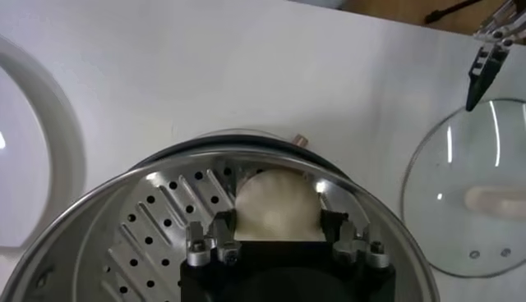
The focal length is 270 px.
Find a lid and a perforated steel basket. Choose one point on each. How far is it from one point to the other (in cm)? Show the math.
Lid: pixel (464, 180), depth ≈ 41.1 cm
Perforated steel basket: pixel (107, 255), depth ≈ 23.3 cm
Offset in the image plane ≈ 44.8 cm
Depth offset = 41.1 - 23.3 = 17.8 cm
Distance = √(offset in the image plane² + depth offset²) = √(44.8² + 17.8²) = 48.2 cm
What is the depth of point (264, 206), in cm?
22.3
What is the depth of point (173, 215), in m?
0.234
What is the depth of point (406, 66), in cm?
38.0
